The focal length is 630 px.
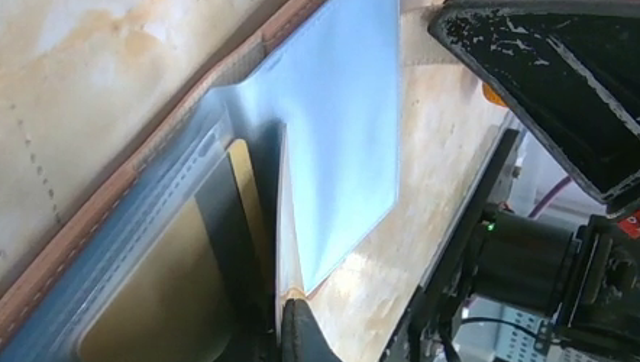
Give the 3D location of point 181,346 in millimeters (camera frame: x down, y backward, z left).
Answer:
(35, -130, 30)

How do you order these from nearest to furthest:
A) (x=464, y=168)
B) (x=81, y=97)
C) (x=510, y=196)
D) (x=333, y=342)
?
(x=81, y=97) → (x=333, y=342) → (x=464, y=168) → (x=510, y=196)

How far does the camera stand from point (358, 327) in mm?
281

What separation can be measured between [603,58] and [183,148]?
0.136 m

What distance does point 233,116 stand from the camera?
13.3 centimetres

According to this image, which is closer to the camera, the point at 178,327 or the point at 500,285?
the point at 178,327

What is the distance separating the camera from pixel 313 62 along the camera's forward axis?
15.5 cm

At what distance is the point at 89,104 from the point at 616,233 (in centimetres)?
36.2

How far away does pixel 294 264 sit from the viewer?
6.61 inches

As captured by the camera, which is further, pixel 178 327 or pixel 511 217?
pixel 511 217

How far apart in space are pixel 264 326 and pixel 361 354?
18.9 centimetres

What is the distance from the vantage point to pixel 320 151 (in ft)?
0.565

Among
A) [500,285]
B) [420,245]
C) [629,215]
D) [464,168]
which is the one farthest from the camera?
[500,285]

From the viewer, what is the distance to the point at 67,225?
0.340ft

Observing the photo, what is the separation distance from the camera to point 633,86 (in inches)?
7.67

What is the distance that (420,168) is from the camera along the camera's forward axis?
11.87 inches

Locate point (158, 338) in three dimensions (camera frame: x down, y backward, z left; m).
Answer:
(0.032, -0.122, 0.033)

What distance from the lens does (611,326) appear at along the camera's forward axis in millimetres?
366

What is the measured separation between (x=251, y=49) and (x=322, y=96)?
29 millimetres

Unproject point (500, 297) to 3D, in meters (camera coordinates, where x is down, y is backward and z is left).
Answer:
(0.079, -0.424, -0.120)

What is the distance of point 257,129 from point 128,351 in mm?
56

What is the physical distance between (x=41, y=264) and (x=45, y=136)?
0.069 ft

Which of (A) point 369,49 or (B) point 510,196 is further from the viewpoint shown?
(B) point 510,196
